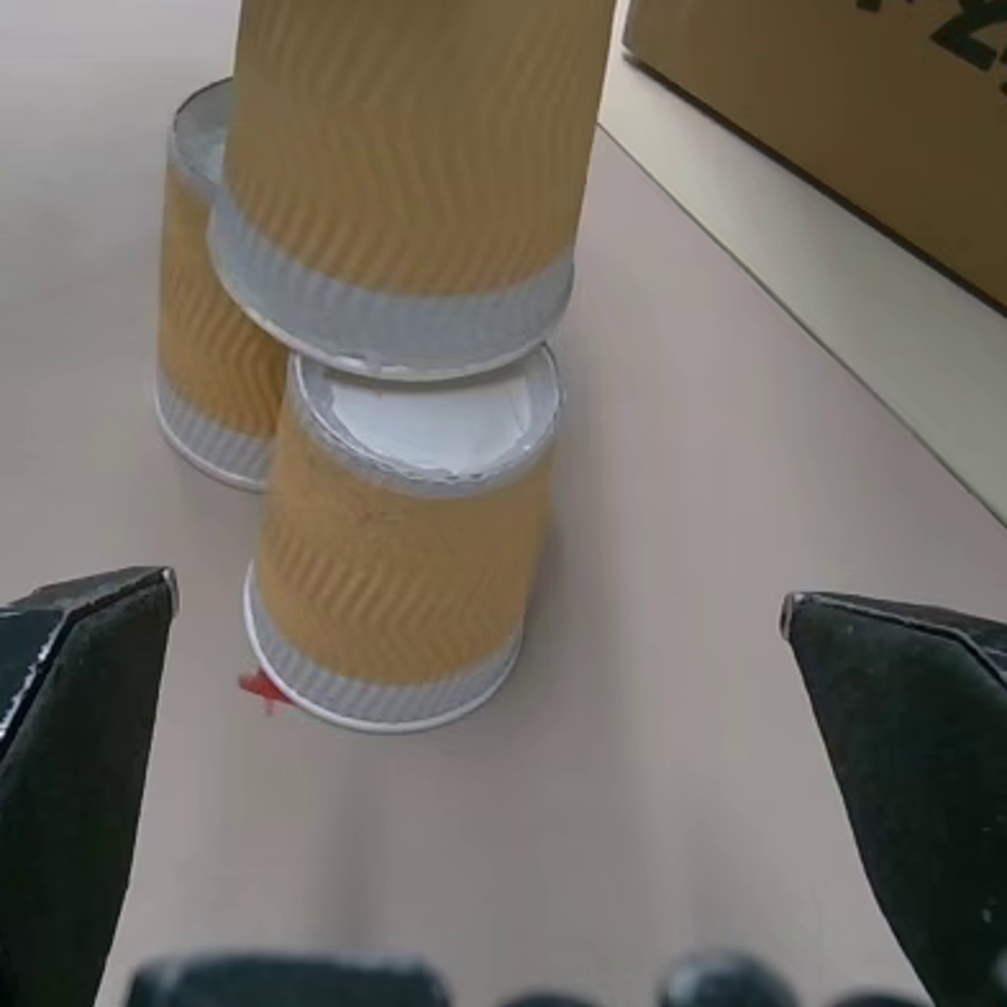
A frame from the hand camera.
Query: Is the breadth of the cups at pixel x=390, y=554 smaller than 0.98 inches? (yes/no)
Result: No.
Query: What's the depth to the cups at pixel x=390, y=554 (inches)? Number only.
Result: 7.5
